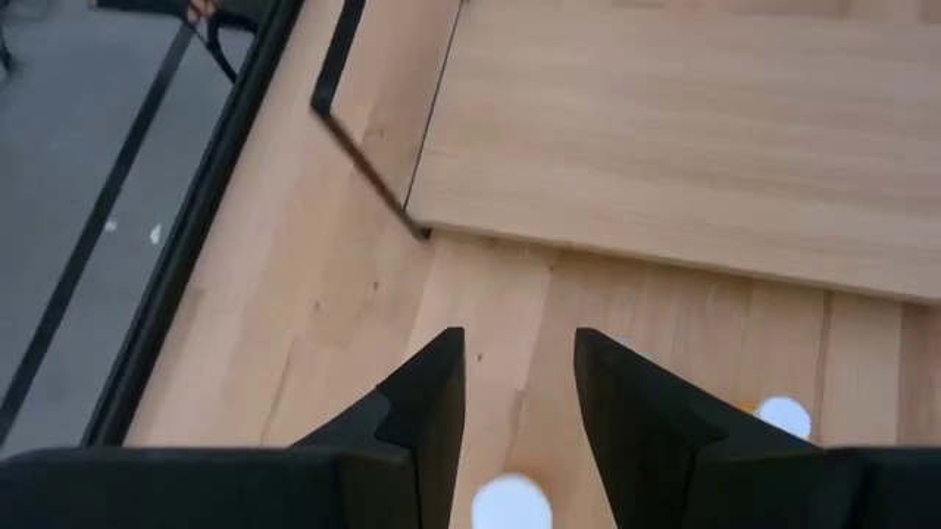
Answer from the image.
* **forward end effector travel left to the cap at (512, 504) (centimeters):** 11
* **the cap at (512, 504) vert. offset from the gripper's centerline, wrist cam (centimeters):** down: 16
